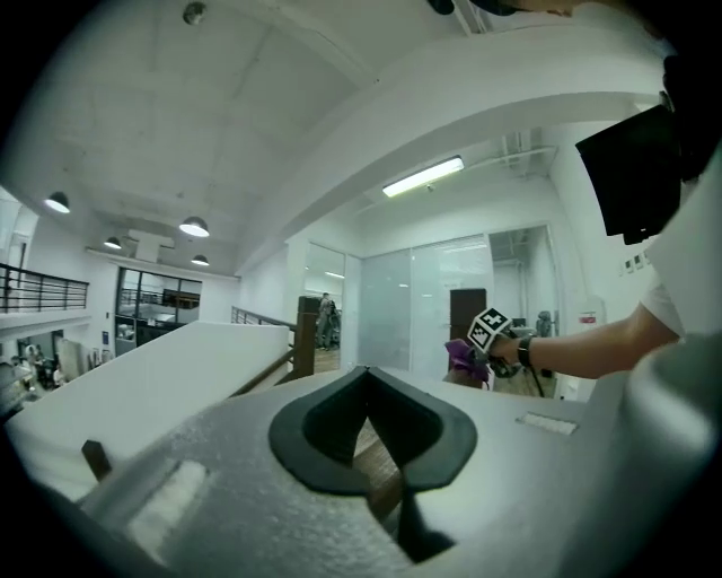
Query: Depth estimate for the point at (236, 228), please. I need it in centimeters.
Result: 436 centimeters
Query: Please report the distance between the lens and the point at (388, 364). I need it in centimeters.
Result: 296 centimeters
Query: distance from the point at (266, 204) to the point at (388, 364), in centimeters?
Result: 384 centimeters
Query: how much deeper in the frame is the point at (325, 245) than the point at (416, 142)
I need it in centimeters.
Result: 227 centimeters
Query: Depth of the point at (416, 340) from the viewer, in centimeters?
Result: 266 centimeters
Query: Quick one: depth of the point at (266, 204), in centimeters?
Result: 290 centimeters
